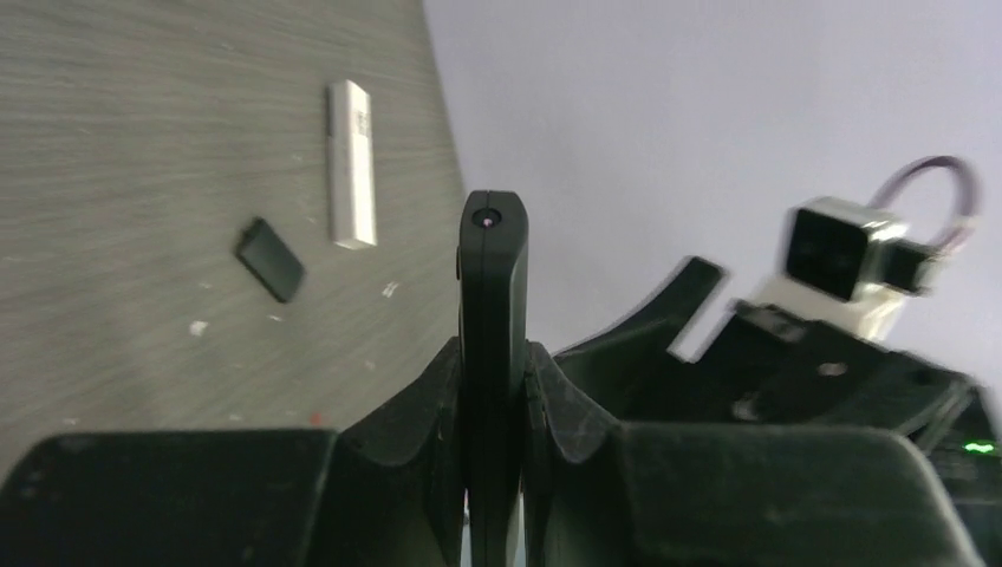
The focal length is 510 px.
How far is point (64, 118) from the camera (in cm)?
25.4
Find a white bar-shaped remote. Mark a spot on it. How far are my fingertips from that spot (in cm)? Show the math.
Where the fingertips would meet: pixel (490, 347), depth ≈ 14.9 cm
White bar-shaped remote: pixel (349, 117), depth ≈ 46.2 cm
Ahead = object depth − fingertip depth = 46.2 − 14.9 = 31.3 cm
Right of the fingertips ≈ -13.5 cm
Down from the fingertips ≈ -17.0 cm
Straight-line distance = √(ahead² + right² + down²) = √(31.3² + (-13.5)² + (-17.0)²) = 38.1 cm
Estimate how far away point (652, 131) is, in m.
0.715
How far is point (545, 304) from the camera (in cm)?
82.1
